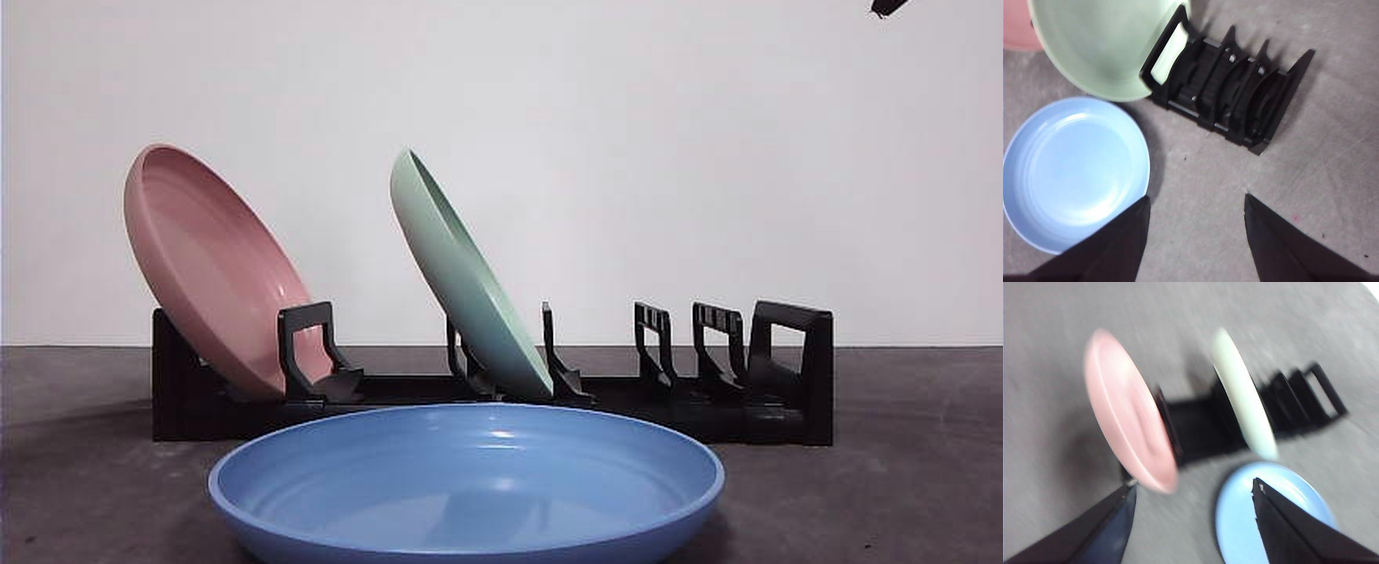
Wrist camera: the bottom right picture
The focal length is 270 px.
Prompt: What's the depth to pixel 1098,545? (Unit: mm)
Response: 85 mm

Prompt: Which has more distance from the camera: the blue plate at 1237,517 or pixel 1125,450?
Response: the blue plate at 1237,517

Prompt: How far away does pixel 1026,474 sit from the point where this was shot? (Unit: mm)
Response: 356 mm

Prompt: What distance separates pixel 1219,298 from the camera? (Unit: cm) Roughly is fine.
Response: 65 cm

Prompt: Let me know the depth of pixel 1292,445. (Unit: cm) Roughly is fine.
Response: 51 cm

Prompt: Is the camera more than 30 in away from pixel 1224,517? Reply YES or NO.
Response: NO

